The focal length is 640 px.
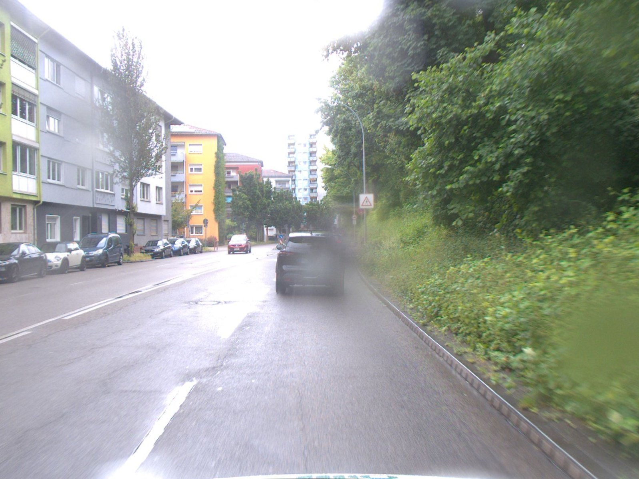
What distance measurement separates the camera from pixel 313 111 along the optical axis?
42.2 meters

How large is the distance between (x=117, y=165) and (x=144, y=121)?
130 inches

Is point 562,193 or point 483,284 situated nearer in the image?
point 483,284

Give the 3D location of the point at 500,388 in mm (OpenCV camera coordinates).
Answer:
(1788, 1400, 6398)

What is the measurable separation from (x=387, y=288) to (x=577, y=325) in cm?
1223

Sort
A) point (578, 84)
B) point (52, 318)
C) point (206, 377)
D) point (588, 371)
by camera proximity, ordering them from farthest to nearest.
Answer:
1. point (52, 318)
2. point (578, 84)
3. point (206, 377)
4. point (588, 371)

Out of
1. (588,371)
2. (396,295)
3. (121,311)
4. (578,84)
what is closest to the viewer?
(588,371)

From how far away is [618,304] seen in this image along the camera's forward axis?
5.14 meters

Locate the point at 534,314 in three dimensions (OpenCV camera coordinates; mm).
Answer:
(1991, 662, 5997)

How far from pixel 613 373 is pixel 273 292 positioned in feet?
43.0

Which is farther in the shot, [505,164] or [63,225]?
[63,225]

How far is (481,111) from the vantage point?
35.6 feet

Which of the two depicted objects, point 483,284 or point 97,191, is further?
point 97,191

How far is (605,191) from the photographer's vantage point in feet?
36.7

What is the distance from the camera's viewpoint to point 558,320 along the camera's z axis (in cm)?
589

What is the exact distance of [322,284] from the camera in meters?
16.0

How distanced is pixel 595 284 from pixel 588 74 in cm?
403

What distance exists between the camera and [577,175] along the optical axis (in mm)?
10886

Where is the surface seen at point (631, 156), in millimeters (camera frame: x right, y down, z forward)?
(5012, -1274, 10411)

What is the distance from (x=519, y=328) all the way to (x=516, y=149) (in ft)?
13.8

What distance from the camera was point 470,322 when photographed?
881cm

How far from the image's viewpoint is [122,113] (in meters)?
42.2

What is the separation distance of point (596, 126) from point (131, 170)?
121ft
